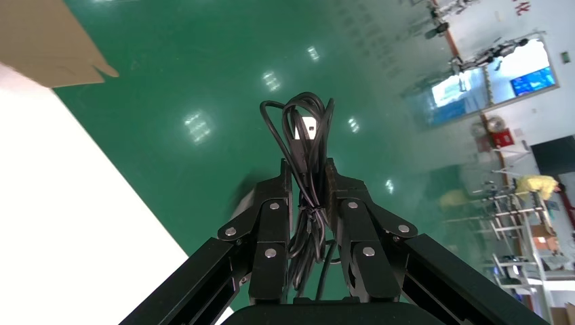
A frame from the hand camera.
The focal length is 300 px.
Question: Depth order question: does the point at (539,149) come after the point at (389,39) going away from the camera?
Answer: yes

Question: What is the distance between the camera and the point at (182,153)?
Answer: 0.53 meters

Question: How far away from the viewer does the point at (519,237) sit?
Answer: 2.99 meters

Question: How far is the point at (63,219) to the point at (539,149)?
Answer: 4.50 meters

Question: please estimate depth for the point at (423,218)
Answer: 1.46 meters

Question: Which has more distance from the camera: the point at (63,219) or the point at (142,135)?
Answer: the point at (142,135)

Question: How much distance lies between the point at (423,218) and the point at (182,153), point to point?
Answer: 1.29 meters

